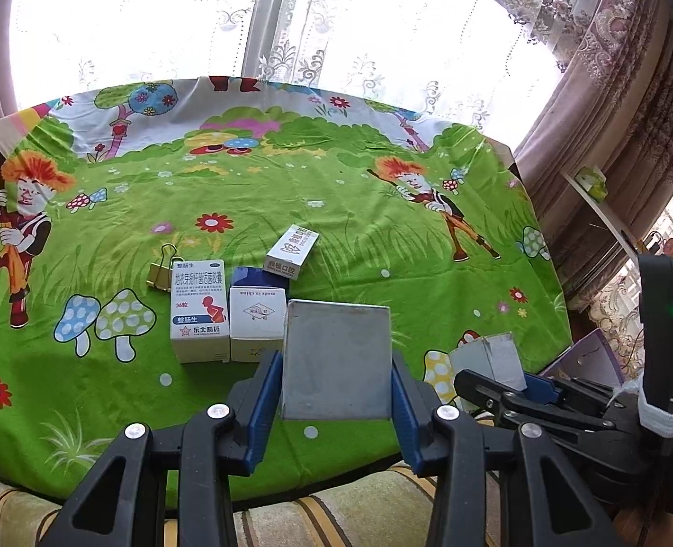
What's the depth to the spot at column 540, row 151, in mm?
771 millimeters.
At what distance from the camera does the spot at column 332, row 359 appear, in mm?
100 millimeters.
distance camera the spot at column 194, row 131
Answer in mm.
423 millimeters.
Measure how much further back the spot at column 221, row 299 is relative to the spot at column 407, row 372. Answer in mm.
95 millimeters.
Quick one: depth of the spot at column 409, row 185, in mm?
469 millimeters.
